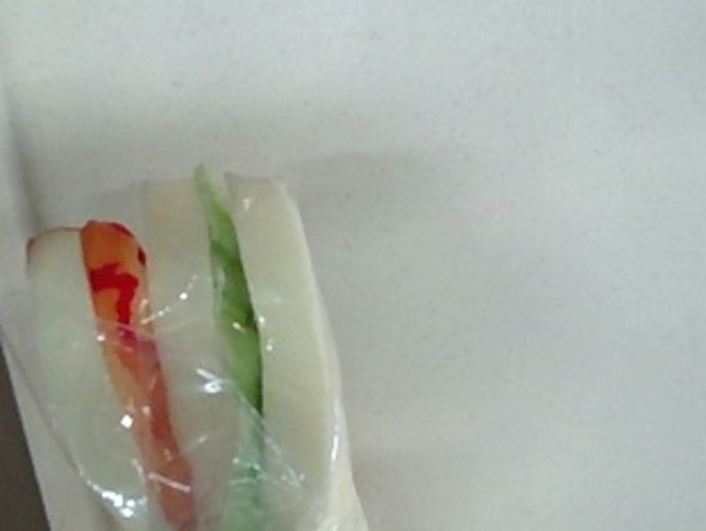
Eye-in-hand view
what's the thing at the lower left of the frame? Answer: a sandwich in clear wrap
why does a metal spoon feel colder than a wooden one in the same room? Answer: Metal conducts heat away from your hand faster than wood does.
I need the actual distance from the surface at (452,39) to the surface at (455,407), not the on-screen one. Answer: roughly 9.2 centimeters
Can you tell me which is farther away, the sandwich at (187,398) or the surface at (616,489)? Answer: The surface at (616,489) is more distant.
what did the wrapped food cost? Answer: can't tell from a photo
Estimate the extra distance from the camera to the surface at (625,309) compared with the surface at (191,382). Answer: It's 9.2 centimeters farther away.
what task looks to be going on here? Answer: probably handling or picking up wrapped food
